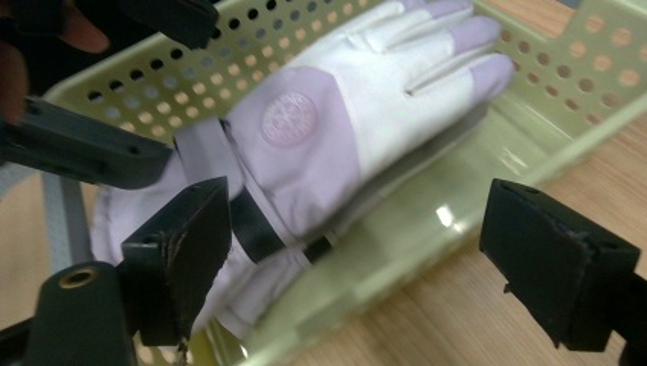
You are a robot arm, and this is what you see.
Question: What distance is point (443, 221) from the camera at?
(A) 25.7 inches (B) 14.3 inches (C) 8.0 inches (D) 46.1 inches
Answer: C

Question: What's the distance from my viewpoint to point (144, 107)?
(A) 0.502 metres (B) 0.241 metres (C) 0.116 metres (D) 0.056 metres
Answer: B

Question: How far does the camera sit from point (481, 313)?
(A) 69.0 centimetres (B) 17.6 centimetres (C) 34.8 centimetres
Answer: B

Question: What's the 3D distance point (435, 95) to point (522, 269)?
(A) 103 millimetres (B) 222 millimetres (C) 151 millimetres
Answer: A

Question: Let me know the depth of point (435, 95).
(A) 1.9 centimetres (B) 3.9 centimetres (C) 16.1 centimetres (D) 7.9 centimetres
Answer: C

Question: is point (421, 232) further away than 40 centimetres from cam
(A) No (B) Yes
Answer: A

